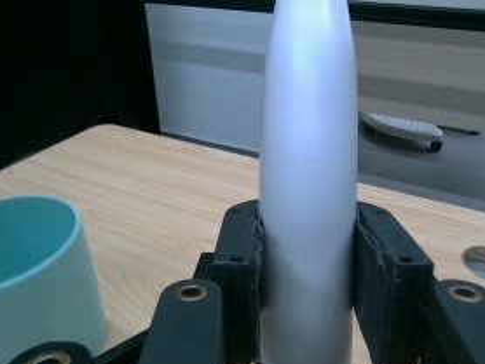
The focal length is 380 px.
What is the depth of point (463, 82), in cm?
115.7
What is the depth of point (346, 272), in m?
0.094
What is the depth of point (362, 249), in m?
0.090
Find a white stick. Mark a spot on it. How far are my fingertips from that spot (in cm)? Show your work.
Where the fingertips would meet: at (301, 230), depth ≈ 11.2 cm
White stick: at (309, 108), depth ≈ 8.7 cm
Forward = object depth - fingertip depth = 8.7 - 11.2 = -2.5 cm
Right of the fingertips ≈ 0.0 cm
Down from the fingertips ≈ -2.9 cm
Distance = sqrt(forward^2 + right^2 + down^2) = sqrt((-2.5)^2 + 0.0^2 + (-2.9)^2) = 3.8 cm
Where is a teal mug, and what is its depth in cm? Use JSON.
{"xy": [14, 230], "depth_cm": 26.2}
